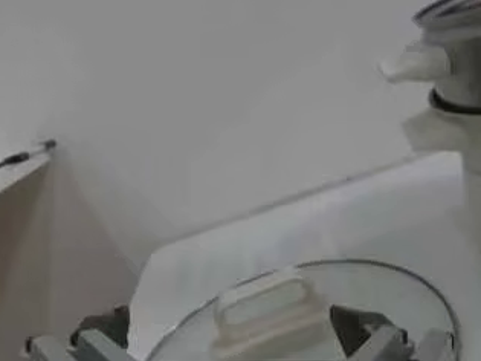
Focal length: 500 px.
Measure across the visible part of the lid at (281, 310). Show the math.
Physical span ~ 25.3 cm
Edges: (192, 312), (445, 308)
Span in pixels = sqrt((445 - 192)**2 + (312 - 308)**2) = 253 px
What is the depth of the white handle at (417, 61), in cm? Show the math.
Physical span ~ 5.2 cm
Edges: (380, 63), (449, 60)
Span in pixels = sqrt((449 - 380)**2 + (63 - 60)**2) = 69 px
Distance = focal length * physical span / span in pixels = 500 * 5.2 / 69 = 37.7 cm
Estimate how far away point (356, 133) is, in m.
0.734
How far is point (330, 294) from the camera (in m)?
0.491
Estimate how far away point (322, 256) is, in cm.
57.3
